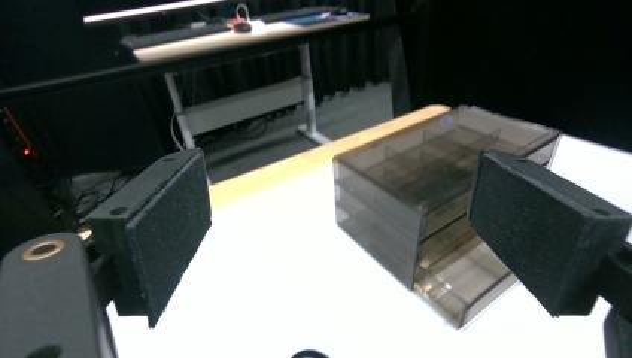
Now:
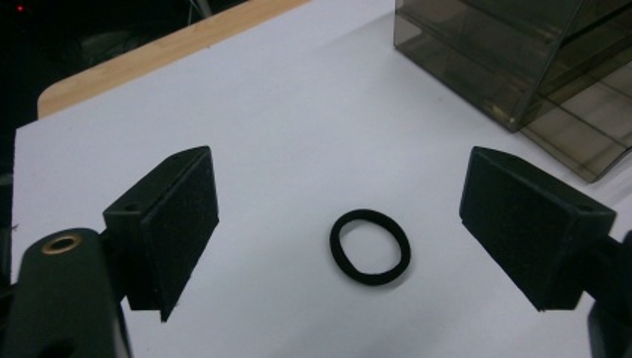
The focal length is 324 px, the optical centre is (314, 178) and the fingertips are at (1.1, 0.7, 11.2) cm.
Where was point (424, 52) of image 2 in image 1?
[355, 229]
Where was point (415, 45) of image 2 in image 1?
[349, 224]
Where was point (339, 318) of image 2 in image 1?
out of view
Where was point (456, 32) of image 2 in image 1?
[367, 220]
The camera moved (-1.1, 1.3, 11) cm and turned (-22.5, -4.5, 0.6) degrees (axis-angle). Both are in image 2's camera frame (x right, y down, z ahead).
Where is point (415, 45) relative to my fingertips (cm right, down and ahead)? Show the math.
Match in image 1: (349, 224)
Lens distortion: small
Corrected for the turn = (349, 224) rotated by (22.5, 4.5, -0.6) degrees = (376, 94)
Shift in y = 94 - 45 = 49 px
Pixels from centre = 94 - 178 = -84 px
Depth = (focal length · move down - pixels from centre · move ahead) / shift = (324 · 1.3 - (-84) · 11) / 49 = (421.2 - (-924)) / 49 = 1345.2 / 49 = 27.5 cm
Right of the camera = (x - centre x) · depth / focal length = (415 - 314) · 27.5 / 324 = 8.6 cm
Down from the camera = (y - centre y) · depth / focal length = (45 - 178) · 27.5 / 324 = -11.3 cm
Offset = (right, down, depth) - fingertips = (8.6, -11.3, 27.5) - (1.1, 0.7, 11.2) = (7.5, -12.0, 16.3) cm
Between the fingers? no
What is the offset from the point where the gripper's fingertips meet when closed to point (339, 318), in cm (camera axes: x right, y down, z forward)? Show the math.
Match in image 1: out of view, so can't triangulate
Depth by eye ≈ 16.9 cm
Right of the camera = (x - centre x) · depth / focal length = (339 - 314) · 16.9 / 324 = 1.3 cm
Down from the camera = (y - centre y) · depth / focal length = (318 - 178) · 16.9 / 324 = 7.3 cm
Offset = (right, down, depth) - fingertips = (1.3, 7.3, 16.9) - (1.1, 0.7, 11.2) = (0.2, 6.6, 5.7) cm
Between the fingers? no
